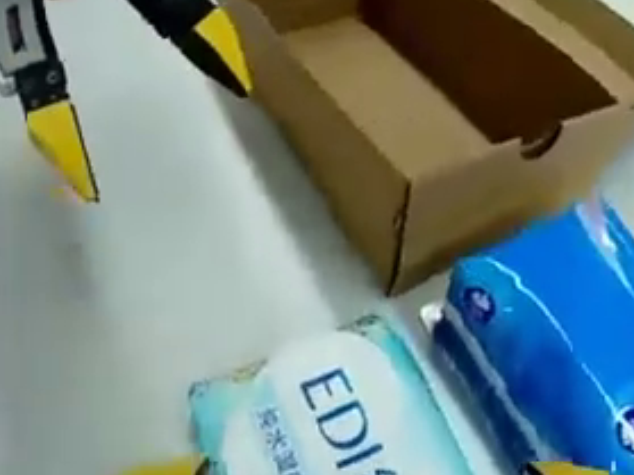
[request] For this image, determine the depth of the spot at pixel (619,362).
[reply] 16.1 cm
[request] Between the spot at pixel (541,42) and the spot at pixel (476,187), which is nearer the lens?
[reply] the spot at pixel (476,187)
[request] Which is nearer to the camera, would you say: the spot at pixel (612,28) or the spot at pixel (132,321)?
[reply] the spot at pixel (132,321)
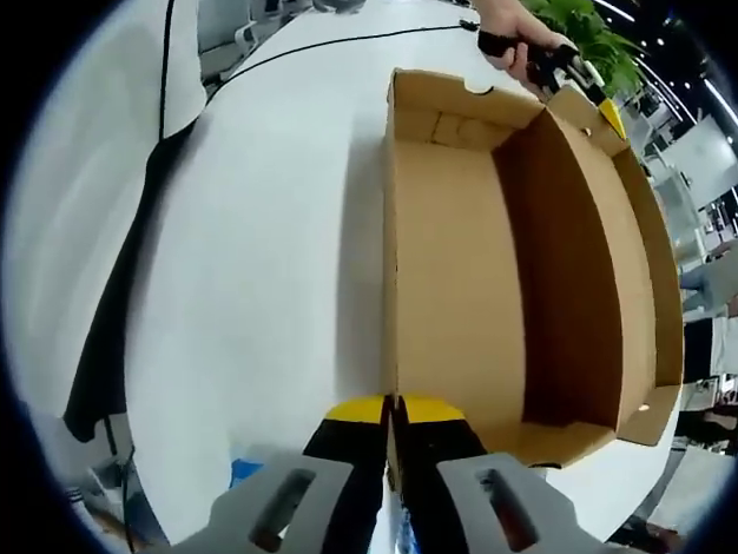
[request] For this image, determine the depth of the spot at pixel (442,173).
[reply] 22.2 cm
[request] Between the spot at pixel (485,410) and the spot at pixel (579,196), which is nearer the lens?
[reply] the spot at pixel (579,196)
[request] Which is nearer to the camera, would you say: the spot at pixel (500,428) or the spot at pixel (529,336)?
[reply] the spot at pixel (500,428)
